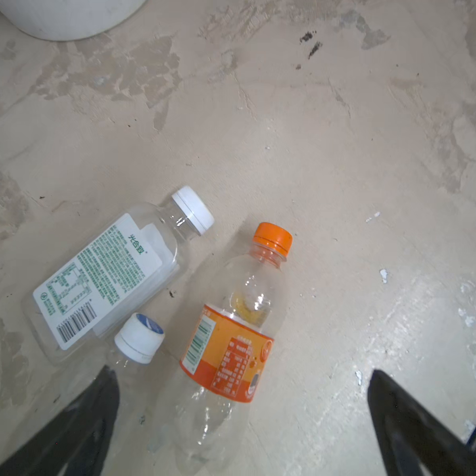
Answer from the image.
Q1. In terms of the image's left and right, which way does the orange cap near <271, 235> go to reach the white cap near <187, 199>?
A1. left

Q2. Compared to the orange cap near <271, 235>, is the green-printed white label near <116, 263> more to the left or to the right in this photo?
A2. left

Q3. Fingers open to 0.03 m. Is the green-printed white label near <116, 263> too wide for them?
A3. Yep

